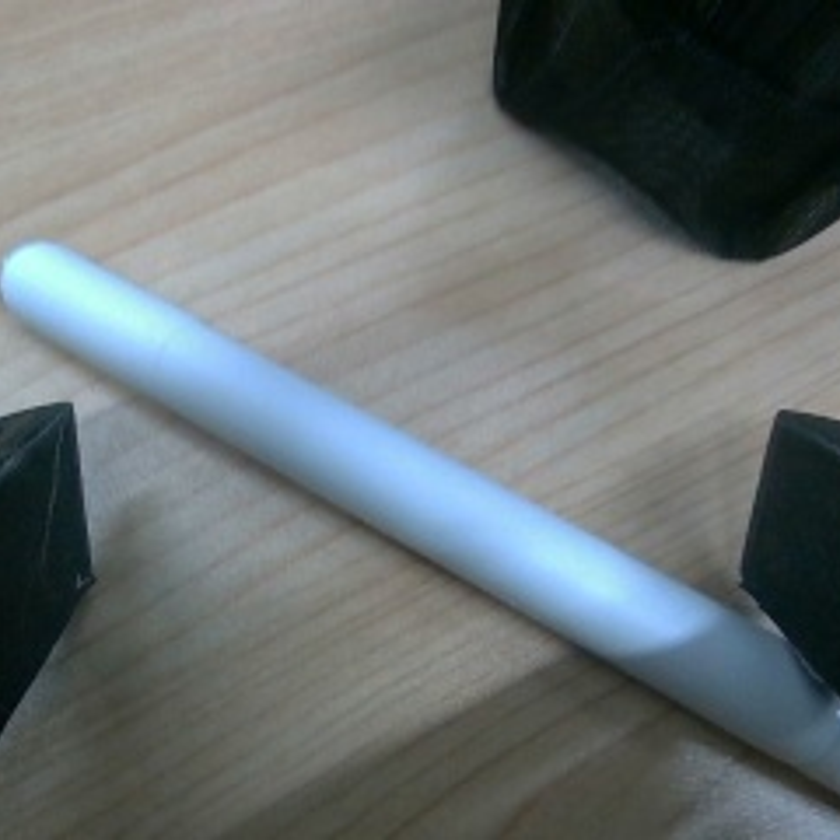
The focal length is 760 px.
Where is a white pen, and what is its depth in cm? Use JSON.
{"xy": [376, 481], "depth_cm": 9.6}
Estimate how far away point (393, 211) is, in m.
0.122
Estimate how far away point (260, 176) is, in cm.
12.4
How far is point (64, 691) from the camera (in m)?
0.095
